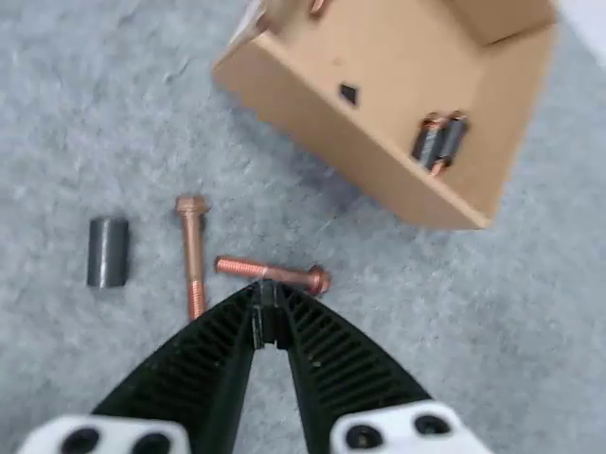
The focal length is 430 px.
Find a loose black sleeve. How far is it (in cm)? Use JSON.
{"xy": [109, 250], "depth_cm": 20.7}
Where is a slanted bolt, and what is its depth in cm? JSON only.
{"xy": [191, 256], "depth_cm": 22.8}
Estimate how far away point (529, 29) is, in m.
0.291
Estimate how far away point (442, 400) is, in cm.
32.3
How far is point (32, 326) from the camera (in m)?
0.205
